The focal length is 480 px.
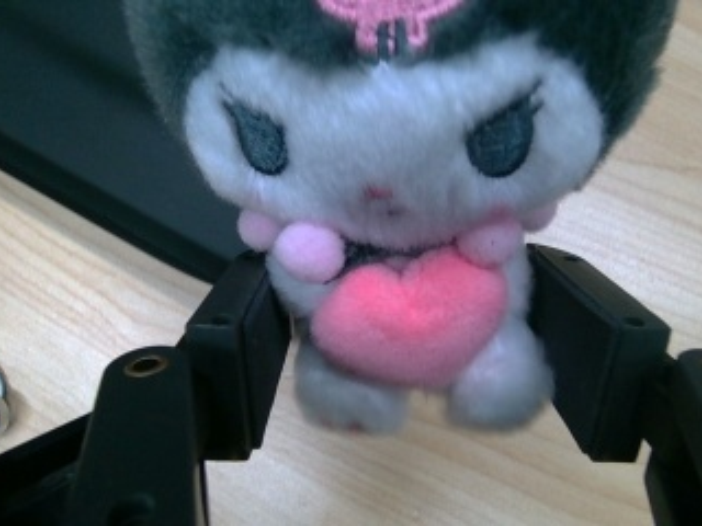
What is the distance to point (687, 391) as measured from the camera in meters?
0.062

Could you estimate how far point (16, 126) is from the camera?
20.6 centimetres

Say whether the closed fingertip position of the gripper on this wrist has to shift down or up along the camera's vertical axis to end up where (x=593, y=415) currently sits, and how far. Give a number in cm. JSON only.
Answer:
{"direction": "down", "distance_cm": 1.8}

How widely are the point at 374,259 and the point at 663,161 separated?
0.556ft

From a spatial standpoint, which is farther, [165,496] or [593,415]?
[593,415]

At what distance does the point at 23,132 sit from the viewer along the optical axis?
20.5 cm

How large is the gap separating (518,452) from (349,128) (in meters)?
0.157

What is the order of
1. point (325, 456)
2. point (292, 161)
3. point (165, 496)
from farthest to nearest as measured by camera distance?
point (325, 456)
point (292, 161)
point (165, 496)

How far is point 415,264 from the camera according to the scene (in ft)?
0.263

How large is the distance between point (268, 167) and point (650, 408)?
0.069 m

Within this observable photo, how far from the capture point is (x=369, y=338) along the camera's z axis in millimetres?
78

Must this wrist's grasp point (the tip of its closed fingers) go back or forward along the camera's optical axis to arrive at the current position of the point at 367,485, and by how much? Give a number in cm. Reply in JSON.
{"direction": "forward", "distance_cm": 6.7}

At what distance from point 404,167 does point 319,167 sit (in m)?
0.013

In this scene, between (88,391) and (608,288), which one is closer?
(608,288)

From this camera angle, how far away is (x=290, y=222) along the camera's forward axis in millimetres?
81

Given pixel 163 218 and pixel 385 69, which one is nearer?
pixel 385 69

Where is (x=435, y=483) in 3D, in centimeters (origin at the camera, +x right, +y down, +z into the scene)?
(3.2, 8.3, 17.8)

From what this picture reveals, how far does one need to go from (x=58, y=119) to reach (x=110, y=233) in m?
0.056

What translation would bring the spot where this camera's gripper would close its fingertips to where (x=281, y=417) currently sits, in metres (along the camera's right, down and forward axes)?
(-0.039, 0.053, 0.072)

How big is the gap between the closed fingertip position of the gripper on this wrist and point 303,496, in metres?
0.110

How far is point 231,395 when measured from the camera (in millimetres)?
74

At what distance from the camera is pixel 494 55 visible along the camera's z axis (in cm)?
6.0

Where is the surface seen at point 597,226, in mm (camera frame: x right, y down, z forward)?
(99, -15, 188)

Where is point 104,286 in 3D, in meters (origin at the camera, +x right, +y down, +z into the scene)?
(-0.100, 0.009, 0.195)

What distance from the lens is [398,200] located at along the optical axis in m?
0.072

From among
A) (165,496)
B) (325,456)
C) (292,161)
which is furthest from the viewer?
(325,456)
